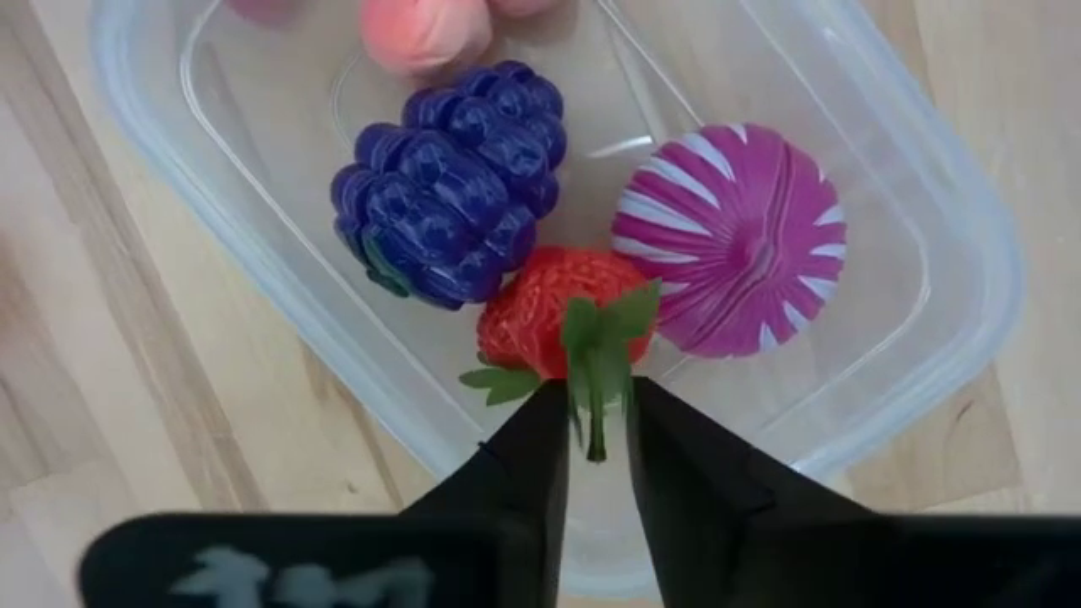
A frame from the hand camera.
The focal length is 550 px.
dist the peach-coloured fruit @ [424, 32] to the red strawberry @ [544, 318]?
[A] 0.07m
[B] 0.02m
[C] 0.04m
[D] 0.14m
[A] 0.07m
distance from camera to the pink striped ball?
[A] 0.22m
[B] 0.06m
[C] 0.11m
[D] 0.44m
[C] 0.11m
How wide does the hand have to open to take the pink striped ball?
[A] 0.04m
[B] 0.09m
[A] 0.04m
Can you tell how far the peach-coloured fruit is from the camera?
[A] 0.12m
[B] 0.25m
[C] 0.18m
[A] 0.12m
